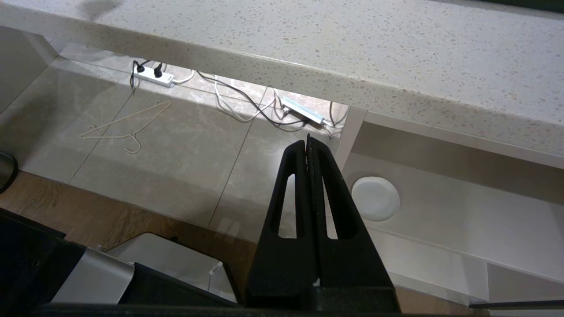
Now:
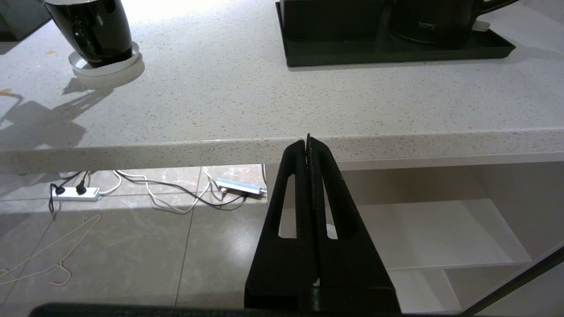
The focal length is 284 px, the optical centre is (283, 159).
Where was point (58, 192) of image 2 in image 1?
[139, 70]
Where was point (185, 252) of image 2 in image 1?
[236, 158]
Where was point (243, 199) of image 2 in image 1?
[303, 124]
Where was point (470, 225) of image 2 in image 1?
[547, 233]
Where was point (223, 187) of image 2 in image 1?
[286, 107]
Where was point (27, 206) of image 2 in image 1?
[114, 76]
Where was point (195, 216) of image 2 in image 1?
[253, 127]
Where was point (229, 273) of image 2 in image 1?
[271, 188]
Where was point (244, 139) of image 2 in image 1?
[338, 73]
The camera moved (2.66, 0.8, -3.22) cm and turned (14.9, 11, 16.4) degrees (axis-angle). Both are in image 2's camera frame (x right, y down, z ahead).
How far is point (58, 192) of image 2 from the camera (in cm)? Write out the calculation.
Match in image 1: (139, 70)
Lens distortion: small
Corrected for the turn = (139, 70) rotated by (-14.9, -11, -16.4) degrees = (57, 196)
Parallax in y = 196 − 192 = 4 px, too small to triangulate
Depth ≈ 137.4 cm
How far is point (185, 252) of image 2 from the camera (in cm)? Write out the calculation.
Match in image 1: (236, 158)
Lens distortion: small
Corrected for the turn = (236, 158) rotated by (-14.9, -11, -16.4) degrees = (188, 258)
Parallax in y = 258 − 252 = 6 px, too small to triangulate
Depth ≈ 119.4 cm
